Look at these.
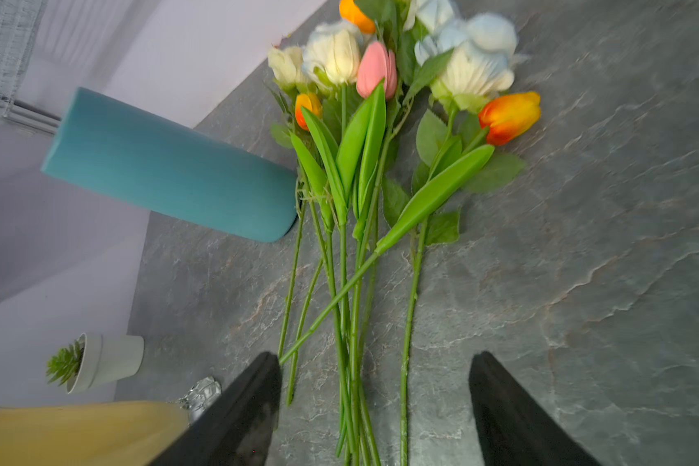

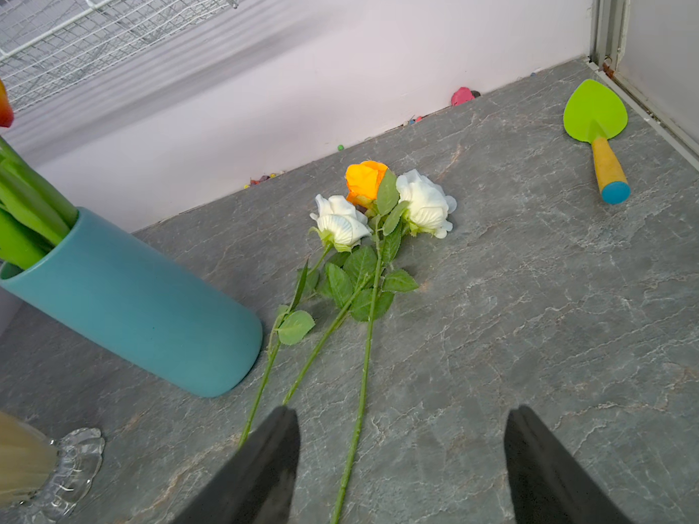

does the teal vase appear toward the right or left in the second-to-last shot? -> left
